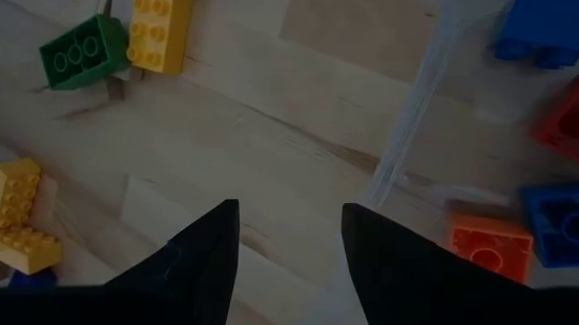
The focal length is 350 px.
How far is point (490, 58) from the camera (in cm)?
16.9
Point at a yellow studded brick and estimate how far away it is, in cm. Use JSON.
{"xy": [162, 18], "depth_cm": 22.2}
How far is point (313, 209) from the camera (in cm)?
22.0
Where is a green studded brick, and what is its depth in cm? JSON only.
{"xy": [82, 55], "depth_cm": 23.3}
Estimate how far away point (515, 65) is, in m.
0.166
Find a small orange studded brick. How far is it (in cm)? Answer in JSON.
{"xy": [491, 247], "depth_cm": 15.7}
